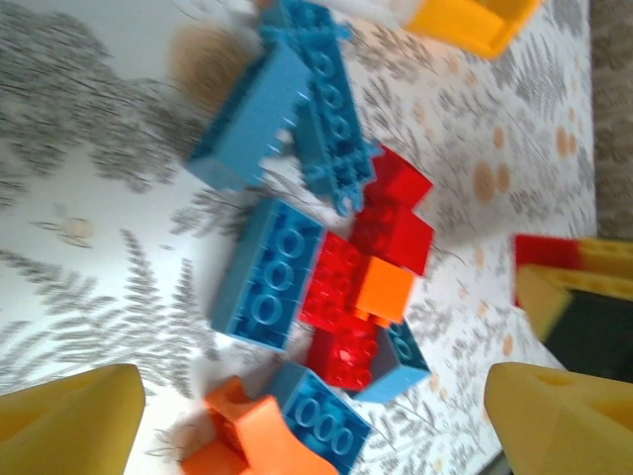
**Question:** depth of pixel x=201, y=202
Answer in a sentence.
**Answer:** Measured from the camera, pixel x=201, y=202 is 175 mm away.

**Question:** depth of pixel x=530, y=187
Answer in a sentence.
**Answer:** Measured from the camera, pixel x=530, y=187 is 415 mm away.

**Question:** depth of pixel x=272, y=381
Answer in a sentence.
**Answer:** Measured from the camera, pixel x=272, y=381 is 196 mm away.

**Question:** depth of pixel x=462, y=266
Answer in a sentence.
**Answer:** Measured from the camera, pixel x=462, y=266 is 322 mm away.

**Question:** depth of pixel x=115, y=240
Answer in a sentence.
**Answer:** Measured from the camera, pixel x=115, y=240 is 151 mm away.

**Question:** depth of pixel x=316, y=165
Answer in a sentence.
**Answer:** Measured from the camera, pixel x=316, y=165 is 192 mm away.

